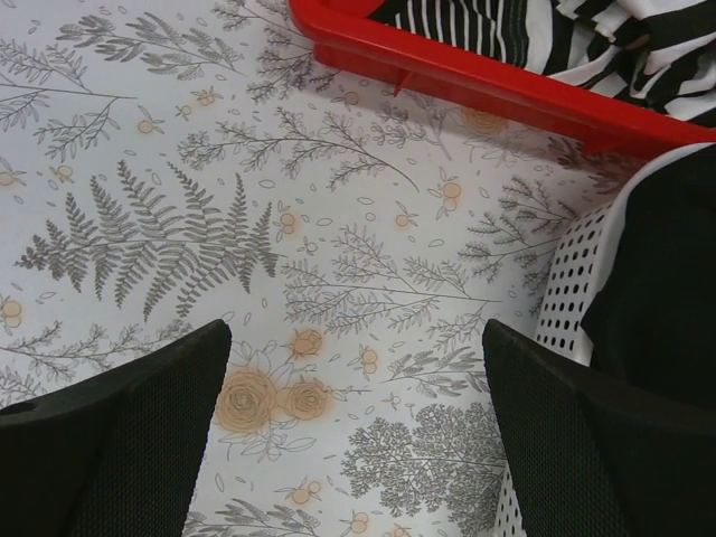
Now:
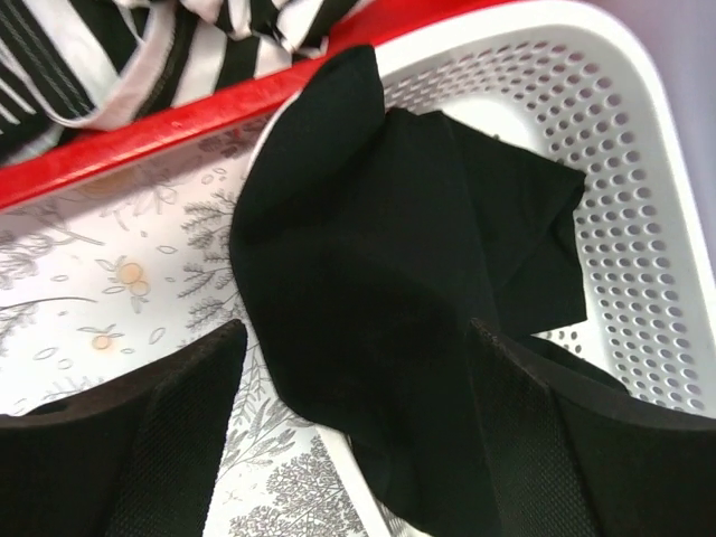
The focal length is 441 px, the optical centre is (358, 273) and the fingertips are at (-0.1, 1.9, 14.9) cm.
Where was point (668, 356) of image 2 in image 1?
out of view
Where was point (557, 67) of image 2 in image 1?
out of view
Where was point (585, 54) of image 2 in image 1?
out of view
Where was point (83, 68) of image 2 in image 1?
[532, 52]
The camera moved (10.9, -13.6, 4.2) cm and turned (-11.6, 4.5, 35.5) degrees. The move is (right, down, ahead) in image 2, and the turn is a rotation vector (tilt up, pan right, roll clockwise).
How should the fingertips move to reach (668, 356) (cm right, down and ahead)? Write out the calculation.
Same point in image 1: out of view, so can't triangulate
Depth ≈ 29.0 cm
Right of the camera ≈ 20.7 cm
Down from the camera ≈ 5.5 cm
Offset = (right, down, depth) - fingertips = (20.7, 5.5, 29.0) - (-0.1, 1.9, 14.9) = (20.8, 3.6, 14.1) cm
Between the fingers? no
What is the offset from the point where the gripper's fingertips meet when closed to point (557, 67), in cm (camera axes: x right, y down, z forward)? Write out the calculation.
Same point in image 1: out of view, so can't triangulate
Depth ≈ 24.4 cm
Right of the camera ≈ 11.2 cm
Down from the camera ≈ -11.5 cm
Offset = (right, down, depth) - fingertips = (11.2, -11.5, 24.4) - (-0.1, 1.9, 14.9) = (11.3, -13.4, 9.5) cm
Between the fingers? no
